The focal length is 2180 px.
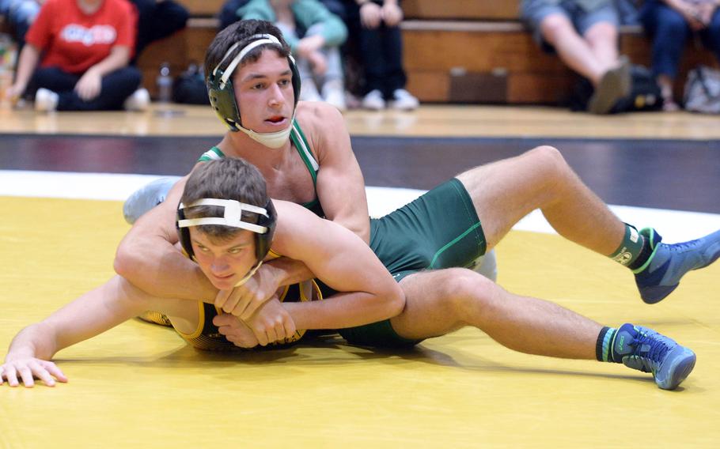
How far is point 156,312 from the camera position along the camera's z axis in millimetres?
5734

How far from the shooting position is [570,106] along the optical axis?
713 inches

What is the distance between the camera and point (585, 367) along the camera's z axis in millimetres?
5117

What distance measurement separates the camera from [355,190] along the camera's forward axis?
564 cm

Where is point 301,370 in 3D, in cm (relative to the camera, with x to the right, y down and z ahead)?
(-14, 34, 510)

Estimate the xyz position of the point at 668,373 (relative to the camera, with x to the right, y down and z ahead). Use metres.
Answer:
(0.66, 0.32, 4.66)

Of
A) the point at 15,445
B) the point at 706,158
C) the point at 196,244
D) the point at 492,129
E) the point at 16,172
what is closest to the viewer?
the point at 15,445

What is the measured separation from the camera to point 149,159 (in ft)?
37.6

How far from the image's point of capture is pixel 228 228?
4.59 m

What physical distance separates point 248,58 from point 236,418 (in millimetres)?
1275

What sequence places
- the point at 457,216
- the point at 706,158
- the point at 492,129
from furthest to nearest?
the point at 492,129 > the point at 706,158 > the point at 457,216

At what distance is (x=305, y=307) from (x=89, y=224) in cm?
326

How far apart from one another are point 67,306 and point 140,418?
31.9 inches

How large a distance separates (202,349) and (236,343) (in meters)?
0.38

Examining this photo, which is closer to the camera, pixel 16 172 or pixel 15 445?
pixel 15 445

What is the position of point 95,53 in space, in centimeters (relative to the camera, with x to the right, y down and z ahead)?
(-190, -123, 1566)

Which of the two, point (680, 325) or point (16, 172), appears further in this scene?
point (16, 172)

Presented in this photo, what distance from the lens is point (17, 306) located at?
6.04 metres

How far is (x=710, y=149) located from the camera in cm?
1310

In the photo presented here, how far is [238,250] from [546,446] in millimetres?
954

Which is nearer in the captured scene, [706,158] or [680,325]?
[680,325]

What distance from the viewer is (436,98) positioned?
18844 millimetres

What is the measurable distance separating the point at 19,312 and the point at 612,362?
1.74m
